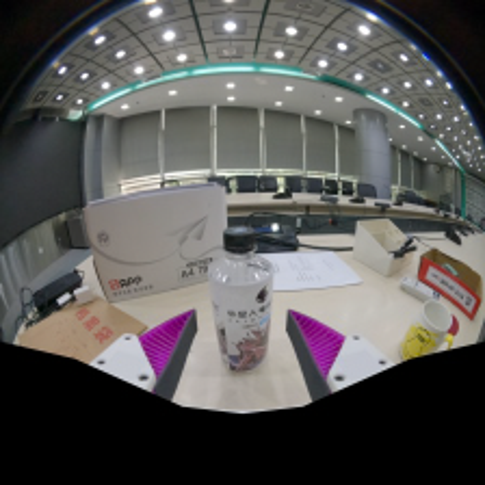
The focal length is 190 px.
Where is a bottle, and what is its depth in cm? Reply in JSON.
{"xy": [239, 282], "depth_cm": 16.5}
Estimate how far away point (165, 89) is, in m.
2.582
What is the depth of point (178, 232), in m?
0.369
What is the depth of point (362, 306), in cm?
31.9
